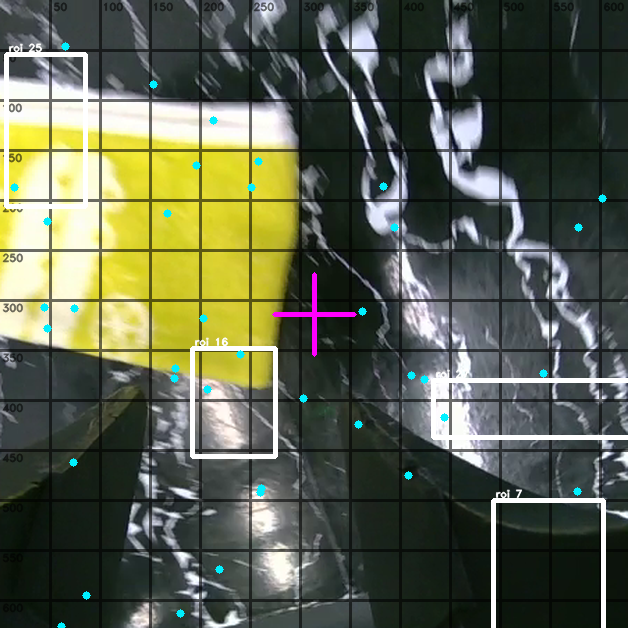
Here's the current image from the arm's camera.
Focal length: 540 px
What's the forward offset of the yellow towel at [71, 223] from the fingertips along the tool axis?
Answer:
The yellow towel at [71, 223] is 128 millimeters ahead.
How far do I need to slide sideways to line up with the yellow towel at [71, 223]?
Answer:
That's 84 millimeters to the left.
